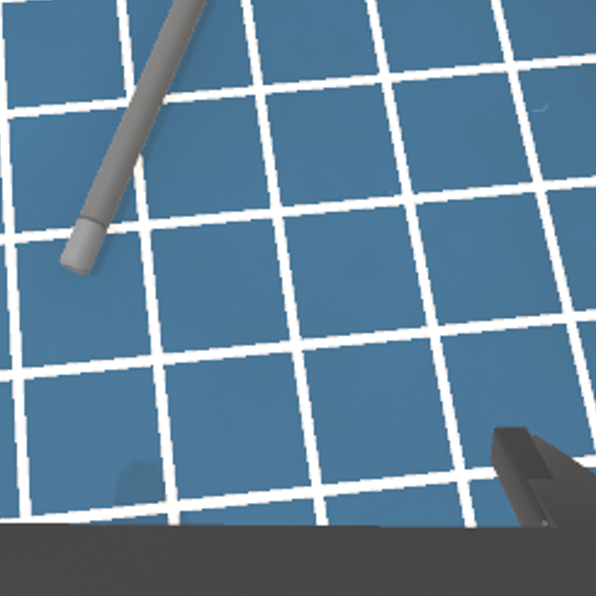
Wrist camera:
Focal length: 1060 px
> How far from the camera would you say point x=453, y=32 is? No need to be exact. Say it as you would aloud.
Thirty-one centimetres
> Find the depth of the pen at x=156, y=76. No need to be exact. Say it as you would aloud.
Twenty-nine centimetres
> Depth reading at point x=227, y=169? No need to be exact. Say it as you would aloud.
Thirty centimetres
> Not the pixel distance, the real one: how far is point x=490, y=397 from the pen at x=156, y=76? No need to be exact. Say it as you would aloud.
Twelve centimetres
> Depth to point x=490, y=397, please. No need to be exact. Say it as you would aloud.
Twenty-nine centimetres
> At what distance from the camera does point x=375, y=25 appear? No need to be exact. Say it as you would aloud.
Thirty-one centimetres
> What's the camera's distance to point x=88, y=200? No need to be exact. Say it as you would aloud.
Twenty-eight centimetres
